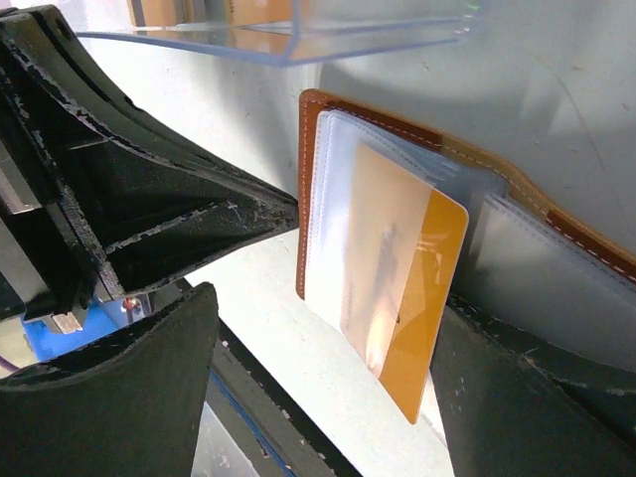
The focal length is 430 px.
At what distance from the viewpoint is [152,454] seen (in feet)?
0.297

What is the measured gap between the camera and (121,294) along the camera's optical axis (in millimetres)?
167

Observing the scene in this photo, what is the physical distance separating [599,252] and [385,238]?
5.9 cm

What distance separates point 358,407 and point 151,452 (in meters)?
0.144

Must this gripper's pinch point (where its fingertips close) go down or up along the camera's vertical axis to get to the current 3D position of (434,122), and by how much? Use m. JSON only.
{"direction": "up", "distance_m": 0.052}

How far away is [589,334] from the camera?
0.106 m

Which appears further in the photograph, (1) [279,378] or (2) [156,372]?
(1) [279,378]

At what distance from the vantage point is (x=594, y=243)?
0.335 ft

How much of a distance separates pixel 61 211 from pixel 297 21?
104 mm

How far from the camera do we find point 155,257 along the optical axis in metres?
0.176

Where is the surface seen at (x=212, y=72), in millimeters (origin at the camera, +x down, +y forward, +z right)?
(-84, 215, -53)

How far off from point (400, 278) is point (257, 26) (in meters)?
0.115

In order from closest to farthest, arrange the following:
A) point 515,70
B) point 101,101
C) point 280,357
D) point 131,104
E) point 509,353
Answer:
point 509,353
point 515,70
point 101,101
point 131,104
point 280,357

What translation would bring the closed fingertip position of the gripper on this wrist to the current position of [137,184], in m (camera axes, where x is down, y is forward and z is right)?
(-0.038, 0.009, -0.067)

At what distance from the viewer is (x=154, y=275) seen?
0.570 ft

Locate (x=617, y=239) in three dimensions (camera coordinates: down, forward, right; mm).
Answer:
(0, 100, 71)

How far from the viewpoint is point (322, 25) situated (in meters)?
0.148

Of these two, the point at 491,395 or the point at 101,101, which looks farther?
the point at 101,101

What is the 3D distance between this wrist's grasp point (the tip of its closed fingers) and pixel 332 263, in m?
0.022

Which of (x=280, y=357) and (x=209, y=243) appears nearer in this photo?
(x=209, y=243)

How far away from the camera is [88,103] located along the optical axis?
13.5cm

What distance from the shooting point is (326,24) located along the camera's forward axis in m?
0.147

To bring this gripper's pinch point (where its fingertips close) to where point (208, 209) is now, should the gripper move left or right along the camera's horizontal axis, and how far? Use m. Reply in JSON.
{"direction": "left", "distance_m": 0.044}

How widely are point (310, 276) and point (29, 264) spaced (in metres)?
0.102

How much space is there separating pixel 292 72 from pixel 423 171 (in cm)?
7.8

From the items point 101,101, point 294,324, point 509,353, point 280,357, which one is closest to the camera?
point 509,353

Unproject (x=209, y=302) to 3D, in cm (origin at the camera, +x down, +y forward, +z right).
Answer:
(2.0, 13.6, -3.4)
